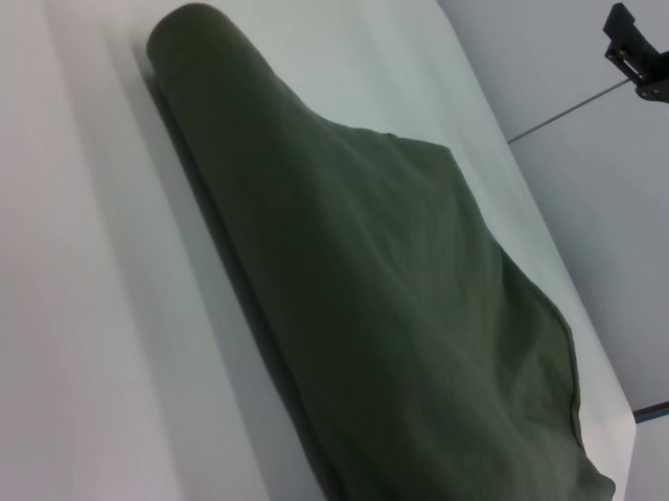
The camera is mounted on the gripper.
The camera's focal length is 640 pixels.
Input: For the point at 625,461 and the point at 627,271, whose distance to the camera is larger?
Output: point at 627,271
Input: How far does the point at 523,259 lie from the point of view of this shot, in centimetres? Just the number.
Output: 62.1
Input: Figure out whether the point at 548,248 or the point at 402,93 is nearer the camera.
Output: point at 402,93
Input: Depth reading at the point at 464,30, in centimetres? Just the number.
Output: 89.4
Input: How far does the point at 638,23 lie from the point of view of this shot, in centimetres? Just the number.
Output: 80.1
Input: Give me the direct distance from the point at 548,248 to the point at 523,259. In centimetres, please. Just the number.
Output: 15.1
